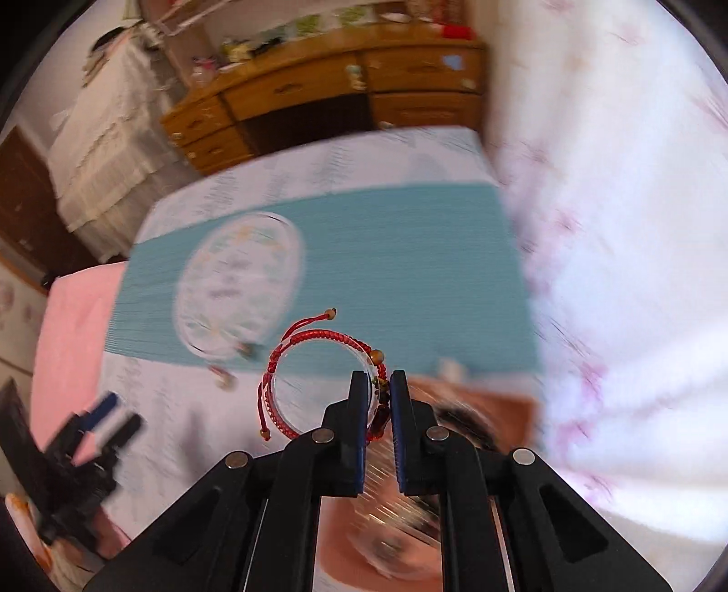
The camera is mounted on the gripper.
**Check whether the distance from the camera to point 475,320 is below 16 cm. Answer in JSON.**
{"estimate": false}

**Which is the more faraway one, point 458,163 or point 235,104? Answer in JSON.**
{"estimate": "point 235,104"}

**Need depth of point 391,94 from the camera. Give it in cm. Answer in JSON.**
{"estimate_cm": 64.5}

